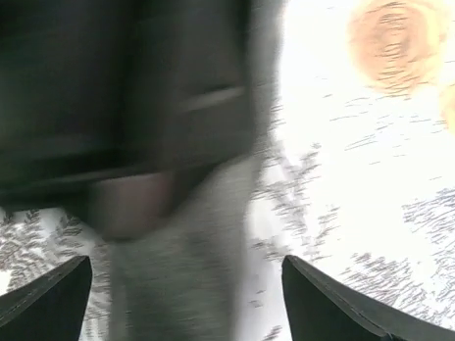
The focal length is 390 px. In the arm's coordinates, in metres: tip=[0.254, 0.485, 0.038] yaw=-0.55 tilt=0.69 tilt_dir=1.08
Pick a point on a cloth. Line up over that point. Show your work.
Cloth: pixel (377, 187)
Spot straight below the gripper: (187, 253)
Error right in the picture: about 0.077 m
Error up in the picture: about 0.030 m
Picture right, in the arm's axes = (cos(yaw), sin(yaw)) = (cos(-0.55), sin(-0.55)) = (0.853, -0.523)
Picture up, in the arm's axes = (-sin(yaw), cos(yaw)) = (0.523, 0.853)
Move = error right * picture right + error up * picture up = 0.077 * (0.853, -0.523) + 0.030 * (0.523, 0.853) = (0.081, -0.015) m
Goal = tip + move = (0.254, 0.485) + (0.081, -0.015) = (0.335, 0.470) m
Distance to move = sqrt(0.081^2 + (-0.015)^2) = 0.082 m
Already lined up (within 0.02 m)? 0.082 >= 0.02, so no
